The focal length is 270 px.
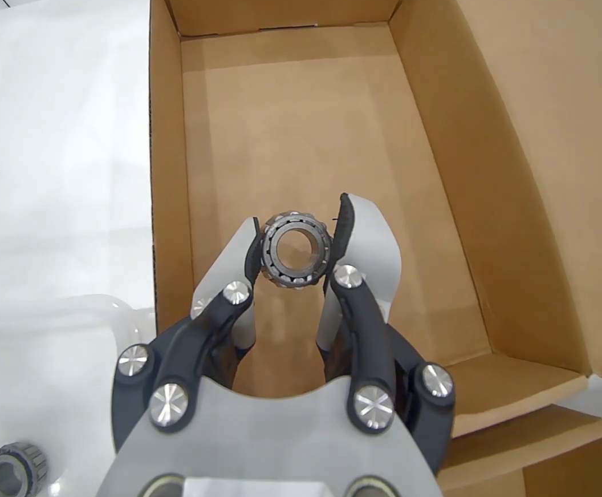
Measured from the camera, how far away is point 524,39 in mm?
159

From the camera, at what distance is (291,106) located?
21.4cm

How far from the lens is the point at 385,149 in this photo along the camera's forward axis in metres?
0.216

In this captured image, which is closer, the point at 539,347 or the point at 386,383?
the point at 386,383

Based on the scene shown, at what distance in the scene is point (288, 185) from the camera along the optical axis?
8.04 inches

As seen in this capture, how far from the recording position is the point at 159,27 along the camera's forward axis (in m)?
0.163

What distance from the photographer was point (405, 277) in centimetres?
20.2

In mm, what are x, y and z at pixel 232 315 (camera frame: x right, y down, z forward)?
(-21, 20, 85)

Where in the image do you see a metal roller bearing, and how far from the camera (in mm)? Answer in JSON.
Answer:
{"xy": [296, 257], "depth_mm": 194}

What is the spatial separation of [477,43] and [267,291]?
0.713 ft

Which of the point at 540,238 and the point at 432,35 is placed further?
the point at 432,35

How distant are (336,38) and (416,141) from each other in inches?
4.79

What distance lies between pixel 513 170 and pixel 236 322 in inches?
7.06

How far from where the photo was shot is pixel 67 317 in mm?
180

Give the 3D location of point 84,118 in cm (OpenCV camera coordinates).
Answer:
(-18.5, -10.9, 20.3)

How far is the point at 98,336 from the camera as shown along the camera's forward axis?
0.180 m

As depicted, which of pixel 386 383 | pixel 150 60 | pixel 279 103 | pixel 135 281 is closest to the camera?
pixel 386 383

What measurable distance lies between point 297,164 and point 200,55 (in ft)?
0.441
